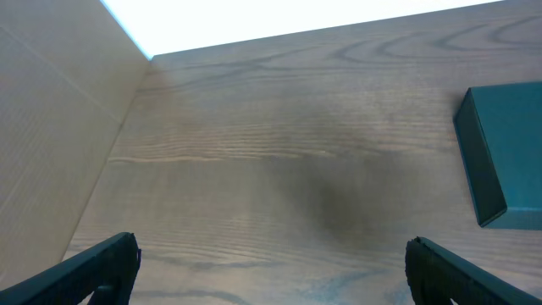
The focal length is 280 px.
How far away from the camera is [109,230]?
527 mm

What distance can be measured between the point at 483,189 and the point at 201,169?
1.491 feet

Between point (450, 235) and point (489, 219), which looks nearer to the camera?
point (489, 219)

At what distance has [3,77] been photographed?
1.470 ft

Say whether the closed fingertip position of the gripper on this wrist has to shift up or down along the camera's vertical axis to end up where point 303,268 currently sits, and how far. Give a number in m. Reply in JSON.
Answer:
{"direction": "down", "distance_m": 0.137}

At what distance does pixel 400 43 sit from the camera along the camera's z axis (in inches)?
22.32

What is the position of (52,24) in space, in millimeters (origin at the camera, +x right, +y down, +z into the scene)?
(-424, -246, 524)

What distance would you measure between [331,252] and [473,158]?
0.788 ft

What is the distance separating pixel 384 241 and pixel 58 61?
67.0 centimetres

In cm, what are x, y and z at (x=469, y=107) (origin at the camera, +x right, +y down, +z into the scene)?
(27.9, -6.5, 38.6)

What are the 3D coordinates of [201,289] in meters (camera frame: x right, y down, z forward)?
(-0.113, 0.213, 0.428)

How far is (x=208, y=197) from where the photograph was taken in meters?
0.51

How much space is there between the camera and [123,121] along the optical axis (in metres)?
0.68

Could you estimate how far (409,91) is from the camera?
0.51 meters

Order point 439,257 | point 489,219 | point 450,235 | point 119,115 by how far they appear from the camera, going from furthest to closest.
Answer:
point 119,115 → point 450,235 → point 489,219 → point 439,257

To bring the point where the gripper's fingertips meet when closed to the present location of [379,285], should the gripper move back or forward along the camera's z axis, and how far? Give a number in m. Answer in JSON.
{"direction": "forward", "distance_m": 0.274}

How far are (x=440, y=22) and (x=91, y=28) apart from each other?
0.75 m

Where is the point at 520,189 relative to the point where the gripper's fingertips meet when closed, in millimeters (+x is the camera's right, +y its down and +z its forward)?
(280, 7, 212)

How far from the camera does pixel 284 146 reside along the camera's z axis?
0.52m

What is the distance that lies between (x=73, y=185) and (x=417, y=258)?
64.8 centimetres

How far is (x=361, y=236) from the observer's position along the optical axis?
1.329 ft

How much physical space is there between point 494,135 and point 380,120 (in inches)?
6.85

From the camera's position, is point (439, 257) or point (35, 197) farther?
point (35, 197)

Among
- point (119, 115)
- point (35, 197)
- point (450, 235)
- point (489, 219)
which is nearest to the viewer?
point (489, 219)

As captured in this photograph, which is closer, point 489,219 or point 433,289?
point 433,289

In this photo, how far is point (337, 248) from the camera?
1.332 ft

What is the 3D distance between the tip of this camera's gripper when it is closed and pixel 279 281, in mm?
346
